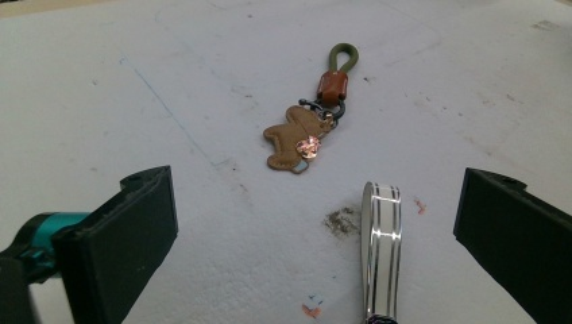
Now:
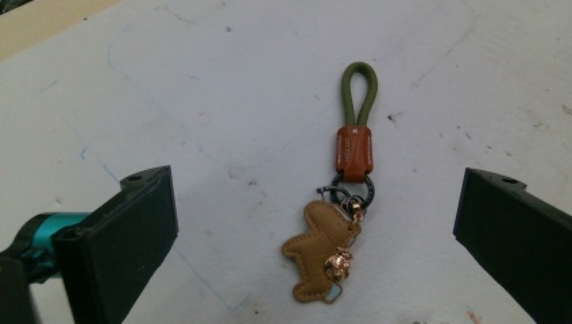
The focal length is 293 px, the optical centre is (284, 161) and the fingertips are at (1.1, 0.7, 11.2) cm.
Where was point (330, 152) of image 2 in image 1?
[315, 88]
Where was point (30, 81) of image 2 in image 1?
[94, 19]
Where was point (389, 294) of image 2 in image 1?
[348, 178]
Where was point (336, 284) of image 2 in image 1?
[304, 160]
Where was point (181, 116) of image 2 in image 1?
[202, 53]
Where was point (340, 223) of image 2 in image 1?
[314, 121]
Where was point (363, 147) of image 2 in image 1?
[340, 83]
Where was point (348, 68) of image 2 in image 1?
[337, 45]
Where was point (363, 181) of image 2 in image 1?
[337, 104]
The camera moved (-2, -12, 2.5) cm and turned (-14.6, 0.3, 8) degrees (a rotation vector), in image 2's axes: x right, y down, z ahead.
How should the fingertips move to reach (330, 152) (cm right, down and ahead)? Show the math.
Match in image 1: (315, 88)
Lens distortion: small
With the camera's turn undone = (315, 88) rotated by (14.6, -0.3, -8) degrees = (300, -2)
Disparity in y = -2 − 152 = -154 px
Pixels from centre = -2 − 161 = -163 px
Depth = (focal length × move down − pixels from centre × move ahead) ÷ disparity = (293 × (-12) − (-163) × 2.5) ÷ (-154) = (-3516 − (-407.5)) ÷ (-154) = -3108.5 ÷ (-154) = 20.2 cm
Right of the camera = (x − centre x) × depth ÷ focal length = (330 − 284) × 20.2 ÷ 293 = 3.2 cm
Down from the camera = (y − centre y) × depth ÷ focal length = (152 − 161) × 20.2 ÷ 293 = -0.6 cm
From the fingertips = (right, down, depth) − fingertips = (3.2, -0.6, 20.2) − (1.1, 0.7, 11.2) = (2.1, -1.3, 9.0) cm
Would the fingertips close on that exact spot? no
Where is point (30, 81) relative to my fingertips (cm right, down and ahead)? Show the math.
Match in image 1: (94, 19)
Lens distortion: small
With the camera's turn undone = (94, 19) rotated by (14.6, -0.3, -8) degrees = (33, -54)
Disparity in y = -54 − 81 = -135 px
Pixels from centre = -54 − 161 = -215 px
Depth = (focal length × move down − pixels from centre × move ahead) ÷ disparity = (293 × (-12) − (-215) × 2.5) ÷ (-135) = (-3516 − (-537.5)) ÷ (-135) = -2978.5 ÷ (-135) = 22.1 cm
Right of the camera ≈ -19.4 cm
Down from the camera ≈ -6.1 cm
From the fingertips = (right, down, depth) − fingertips = (-19.4, -6.1, 22.1) − (1.1, 0.7, 11.2) = (-20.5, -6.8, 10.9) cm
Would the fingertips close on that exact spot? no
